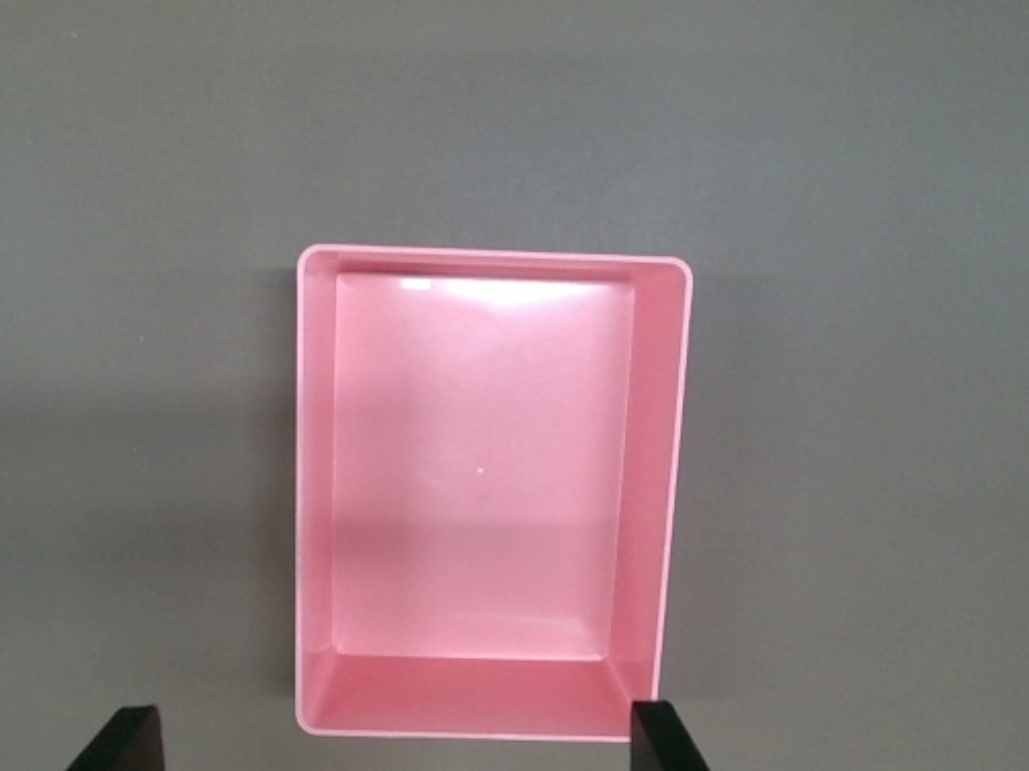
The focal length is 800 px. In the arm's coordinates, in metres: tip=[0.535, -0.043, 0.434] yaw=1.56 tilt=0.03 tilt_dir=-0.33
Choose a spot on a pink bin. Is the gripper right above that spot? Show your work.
Pink bin: pixel (492, 394)
Going straight down, the gripper lands at: (435, 420)
Error right in the image: about 0.043 m
Error up in the image: about 0.019 m
Image right, in the arm's axes = (cos(yaw), sin(yaw)) = (cos(1.56), sin(1.56)) = (0.011, 1.000)
Image up, in the arm's axes = (-sin(yaw), cos(yaw)) = (-1.000, 0.011)
Move = error right * image right + error up * image up = 0.043 * (0.011, 1.000) + 0.019 * (-1.000, 0.011) = (-0.019, 0.043) m
New position = tip + move = (0.535, -0.043) + (-0.019, 0.043) = (0.516, 0.000) m
Length of the move = sqrt((-0.019)^2 + 0.043^2) = 0.047 m
Lined up (within 0.02 m)? 0.047 >= 0.02, so no
